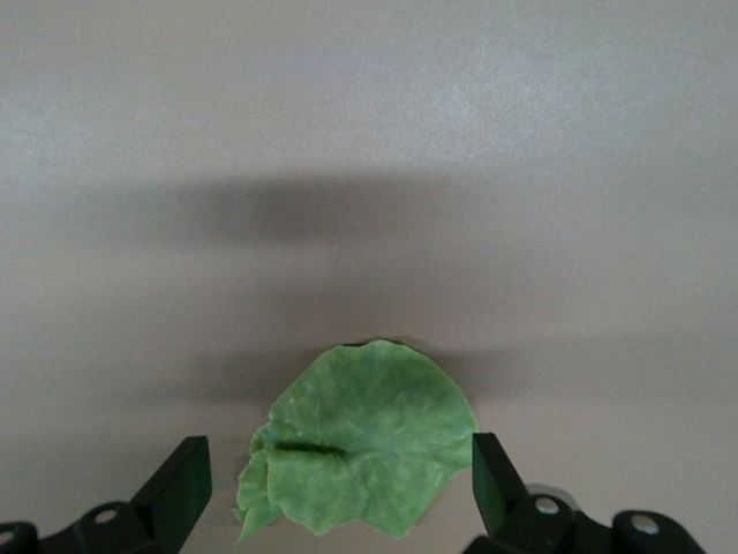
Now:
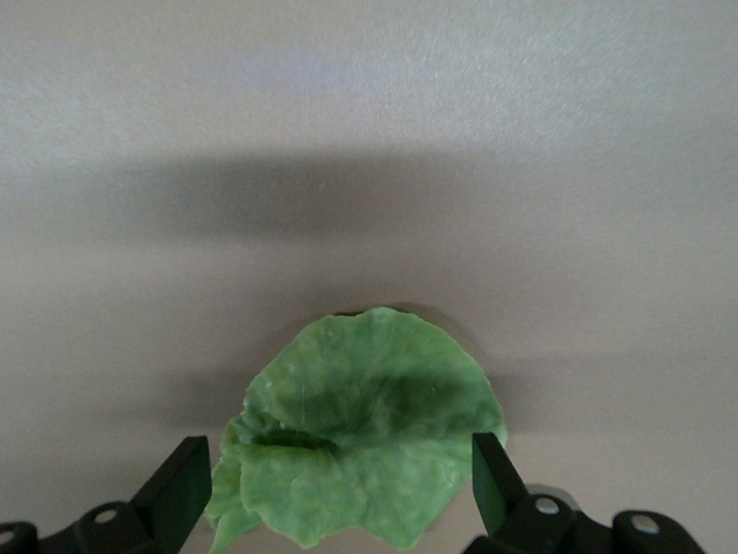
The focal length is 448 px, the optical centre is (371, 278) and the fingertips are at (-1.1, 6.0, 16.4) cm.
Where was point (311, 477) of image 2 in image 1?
[324, 476]
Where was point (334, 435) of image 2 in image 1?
[343, 442]
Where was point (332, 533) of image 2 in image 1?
[339, 524]
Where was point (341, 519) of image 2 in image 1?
[347, 513]
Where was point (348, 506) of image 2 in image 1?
[353, 501]
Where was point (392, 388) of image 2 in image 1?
[389, 404]
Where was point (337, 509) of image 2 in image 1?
[344, 503]
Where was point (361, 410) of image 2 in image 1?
[364, 421]
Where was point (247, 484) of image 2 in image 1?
[272, 481]
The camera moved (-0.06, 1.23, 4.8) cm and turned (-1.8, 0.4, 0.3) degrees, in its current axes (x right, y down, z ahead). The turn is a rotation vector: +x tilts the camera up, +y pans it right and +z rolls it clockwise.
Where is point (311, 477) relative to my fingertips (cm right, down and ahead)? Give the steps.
Match in image 1: (324, 476)
Lens distortion: small
Without the rotation = (324, 476) rotated by (1.8, -0.4, -0.3) degrees = (322, 460)
Disparity in y = 460 − 477 = -17 px
Pixels from centre = 460 − 278 = 182 px
Depth = (focal length × move down − pixels from centre × move ahead) ÷ disparity = (448 × 1.23 − 182 × 4.8) ÷ (-17) = (551.04 − 873.6) ÷ (-17) = -322.56 ÷ (-17) = 19.0 cm
Right of the camera = (x − centre x) × depth ÷ focal length = (311 − 371) × 19.0 ÷ 448 = -2.5 cm
Down from the camera = (y − centre y) × depth ÷ focal length = (477 − 278) × 19.0 ÷ 448 = 8.4 cm
Offset = (right, down, depth) − fingertips = (-2.5, 8.4, 19.0) − (-1.1, 6.0, 16.4) = (-1.4, 2.4, 2.6) cm
Between the fingers? no
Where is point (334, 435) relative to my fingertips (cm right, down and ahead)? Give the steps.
Match in image 1: (343, 442)
Lens distortion: small
Without the rotation = (343, 442) rotated by (1.8, -0.4, -0.3) degrees = (341, 426)
Disparity in y = 426 − 435 = -9 px, too small to triangulate
Depth by eye ≈ 18.7 cm
Right of the camera = (x − centre x) × depth ÷ focal length = (334 − 371) × 18.7 ÷ 448 = -1.5 cm
Down from the camera = (y − centre y) × depth ÷ focal length = (435 − 278) × 18.7 ÷ 448 = 6.6 cm
Offset = (right, down, depth) − fingertips = (-1.5, 6.6, 18.7) − (-1.1, 6.0, 16.4) = (-0.4, 0.6, 2.3) cm
Between the fingers? no
